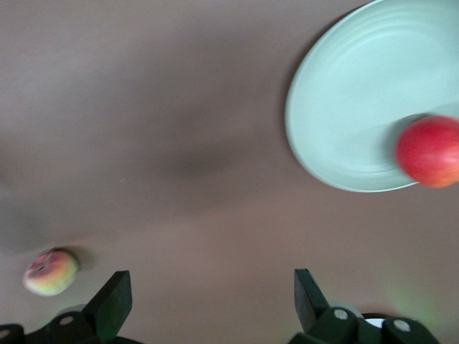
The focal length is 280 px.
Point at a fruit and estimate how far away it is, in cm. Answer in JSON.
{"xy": [427, 145], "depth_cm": 28.8}
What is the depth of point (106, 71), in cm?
33.2
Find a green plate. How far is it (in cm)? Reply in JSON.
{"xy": [383, 68], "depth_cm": 29.9}
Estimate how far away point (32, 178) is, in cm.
42.9
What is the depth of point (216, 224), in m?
0.45
